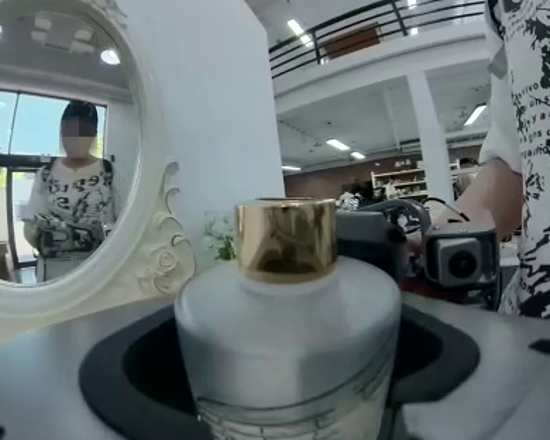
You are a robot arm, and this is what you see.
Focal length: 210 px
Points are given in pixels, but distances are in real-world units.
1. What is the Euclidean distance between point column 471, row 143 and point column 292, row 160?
~4.35 metres
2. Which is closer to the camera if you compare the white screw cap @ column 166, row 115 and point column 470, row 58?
I can't tell, because I don't see any white screw cap.
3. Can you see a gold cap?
yes
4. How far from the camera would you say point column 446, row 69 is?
~1.73 metres
